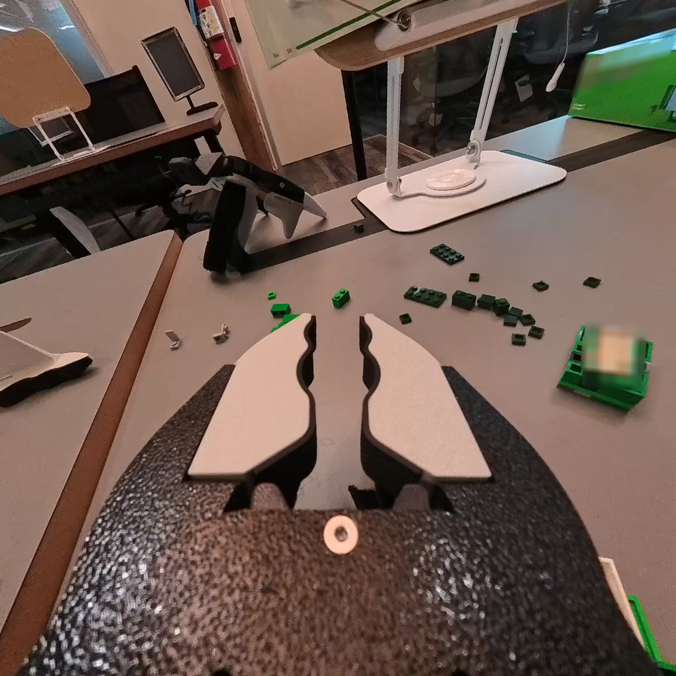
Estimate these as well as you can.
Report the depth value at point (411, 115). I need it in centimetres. Maybe 308.8 centimetres.
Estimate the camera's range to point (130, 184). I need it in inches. 51.8 inches or so.
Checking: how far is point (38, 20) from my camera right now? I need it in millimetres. That's 2365 millimetres.
